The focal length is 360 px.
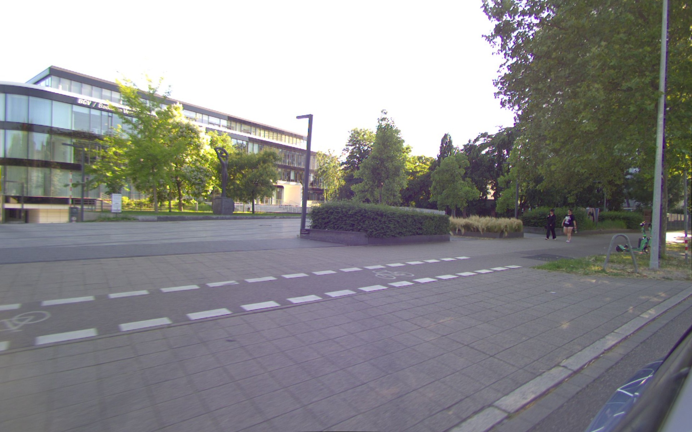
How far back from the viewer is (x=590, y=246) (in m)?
14.7

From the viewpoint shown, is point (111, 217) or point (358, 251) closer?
point (358, 251)

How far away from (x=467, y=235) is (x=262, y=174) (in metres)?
16.7

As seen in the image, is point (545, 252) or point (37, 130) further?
point (37, 130)

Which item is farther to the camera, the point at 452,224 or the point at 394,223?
the point at 452,224

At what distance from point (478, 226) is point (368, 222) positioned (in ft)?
26.9

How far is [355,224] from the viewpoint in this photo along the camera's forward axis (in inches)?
500

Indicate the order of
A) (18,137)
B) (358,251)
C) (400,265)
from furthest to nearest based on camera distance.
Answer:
(18,137) > (358,251) > (400,265)

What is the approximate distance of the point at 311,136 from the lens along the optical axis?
45.5ft

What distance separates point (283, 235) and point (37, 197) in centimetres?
4092

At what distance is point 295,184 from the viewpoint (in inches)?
2357

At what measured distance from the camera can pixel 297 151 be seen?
2895 inches

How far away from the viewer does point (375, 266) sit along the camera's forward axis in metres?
8.12

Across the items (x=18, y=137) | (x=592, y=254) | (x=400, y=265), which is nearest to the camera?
(x=400, y=265)

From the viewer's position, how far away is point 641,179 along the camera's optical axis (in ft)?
143

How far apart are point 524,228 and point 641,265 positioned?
33.1ft

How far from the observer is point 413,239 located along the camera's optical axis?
13.8m

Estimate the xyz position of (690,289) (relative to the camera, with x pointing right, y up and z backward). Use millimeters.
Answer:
(6915, -1479, -7098)

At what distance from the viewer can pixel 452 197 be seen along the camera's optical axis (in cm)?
2891

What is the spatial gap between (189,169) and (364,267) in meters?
24.5

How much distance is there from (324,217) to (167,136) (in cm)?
1864

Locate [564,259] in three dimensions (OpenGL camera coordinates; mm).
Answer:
(6195, -1261, -9920)

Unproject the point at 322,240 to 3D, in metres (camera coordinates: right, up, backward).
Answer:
(-0.68, -0.96, -12.51)
